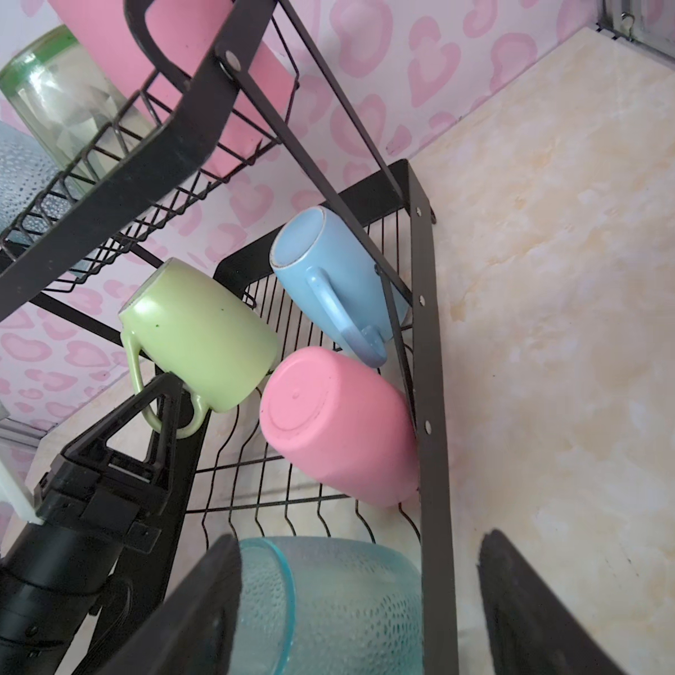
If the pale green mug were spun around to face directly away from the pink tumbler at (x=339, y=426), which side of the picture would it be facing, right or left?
Left.
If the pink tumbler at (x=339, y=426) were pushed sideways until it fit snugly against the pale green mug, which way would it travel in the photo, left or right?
Left.
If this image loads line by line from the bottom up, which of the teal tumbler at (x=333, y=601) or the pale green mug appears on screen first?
The teal tumbler.
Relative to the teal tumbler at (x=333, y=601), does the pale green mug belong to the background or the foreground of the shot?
The background.
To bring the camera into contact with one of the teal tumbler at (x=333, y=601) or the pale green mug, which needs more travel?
The pale green mug.
